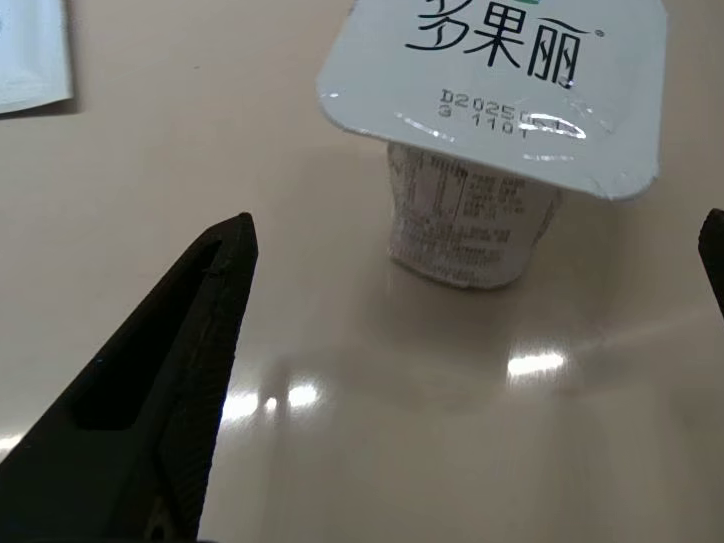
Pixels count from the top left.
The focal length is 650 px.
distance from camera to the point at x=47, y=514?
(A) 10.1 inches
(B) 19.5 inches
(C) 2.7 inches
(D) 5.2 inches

C

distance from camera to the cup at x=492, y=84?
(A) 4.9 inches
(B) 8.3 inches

A

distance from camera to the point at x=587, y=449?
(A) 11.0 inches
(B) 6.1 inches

B

